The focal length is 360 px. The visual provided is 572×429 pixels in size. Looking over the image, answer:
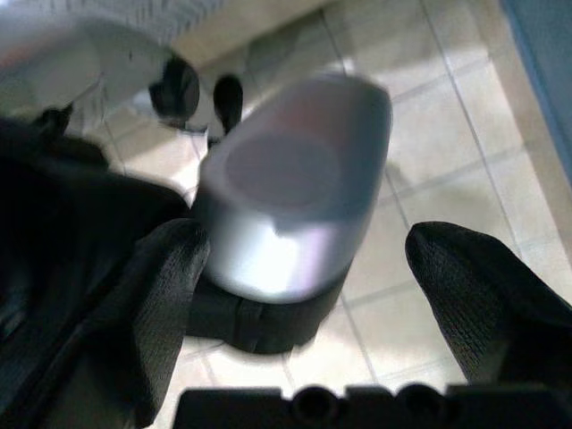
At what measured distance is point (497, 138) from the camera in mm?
698

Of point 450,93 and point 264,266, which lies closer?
point 264,266

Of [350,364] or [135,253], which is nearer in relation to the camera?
[135,253]

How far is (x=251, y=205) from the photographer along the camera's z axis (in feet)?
0.491

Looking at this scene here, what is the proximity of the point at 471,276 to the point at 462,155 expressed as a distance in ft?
2.366

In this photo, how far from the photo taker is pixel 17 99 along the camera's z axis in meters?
0.237

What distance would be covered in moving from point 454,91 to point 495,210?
0.819 feet

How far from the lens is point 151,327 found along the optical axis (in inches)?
2.70

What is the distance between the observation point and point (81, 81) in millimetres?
294

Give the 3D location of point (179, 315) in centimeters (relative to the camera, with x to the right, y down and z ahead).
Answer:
(-2.6, 2.5, 8.6)

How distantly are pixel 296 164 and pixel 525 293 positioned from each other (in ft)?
0.368

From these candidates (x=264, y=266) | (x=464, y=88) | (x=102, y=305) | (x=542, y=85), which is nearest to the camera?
(x=102, y=305)

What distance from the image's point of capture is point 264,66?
0.736m

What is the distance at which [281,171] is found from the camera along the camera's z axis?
161 mm

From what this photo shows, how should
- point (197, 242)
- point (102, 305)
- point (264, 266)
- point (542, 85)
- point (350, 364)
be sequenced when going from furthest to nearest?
1. point (350, 364)
2. point (542, 85)
3. point (264, 266)
4. point (197, 242)
5. point (102, 305)

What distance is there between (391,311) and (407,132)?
0.376 meters

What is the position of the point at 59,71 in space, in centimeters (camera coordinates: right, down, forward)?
(-17.2, -10.6, 27.0)

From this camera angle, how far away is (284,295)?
6.20 inches

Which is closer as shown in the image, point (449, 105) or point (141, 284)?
point (141, 284)

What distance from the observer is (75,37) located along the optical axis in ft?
0.942

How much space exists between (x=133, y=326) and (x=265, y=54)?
2.466 feet

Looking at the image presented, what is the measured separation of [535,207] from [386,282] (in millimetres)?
326

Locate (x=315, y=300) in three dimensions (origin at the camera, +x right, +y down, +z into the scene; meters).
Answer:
(0.013, 0.041, 0.165)
